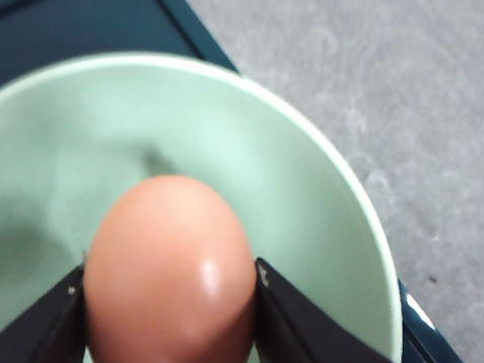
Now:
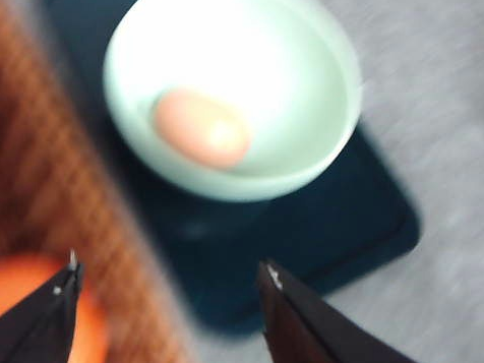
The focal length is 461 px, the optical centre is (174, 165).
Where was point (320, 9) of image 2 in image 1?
[286, 57]
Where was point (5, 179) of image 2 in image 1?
out of view
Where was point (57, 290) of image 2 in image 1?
on the gripper
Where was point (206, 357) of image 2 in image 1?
out of view
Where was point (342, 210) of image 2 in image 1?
out of view
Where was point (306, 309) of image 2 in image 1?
on the gripper
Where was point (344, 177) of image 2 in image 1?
out of view
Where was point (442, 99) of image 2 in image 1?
out of view
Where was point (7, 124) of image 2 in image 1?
out of view
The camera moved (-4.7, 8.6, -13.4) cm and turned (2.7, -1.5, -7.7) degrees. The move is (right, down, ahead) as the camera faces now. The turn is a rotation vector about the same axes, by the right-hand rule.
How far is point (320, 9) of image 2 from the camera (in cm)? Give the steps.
In image 1: (286, 57)
Lens distortion: small
With the camera's turn undone = (286, 57) rotated by (-2.7, 1.5, 7.7) degrees = (310, 96)
Disparity in y = 96 − 9 = 87 px
Pixels from centre = 96 − 165 = -69 px
Depth = (focal length × move down − pixels from centre × move ahead) / disparity = (461 × 8.6 − (-69) × (-13.4)) / 87 = (3964.6 − 924.6) / 87 = 3040 / 87 = 34.9 cm
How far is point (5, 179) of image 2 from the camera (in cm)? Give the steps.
In image 1: out of view, so can't triangulate
Depth by eye ≈ 26.3 cm
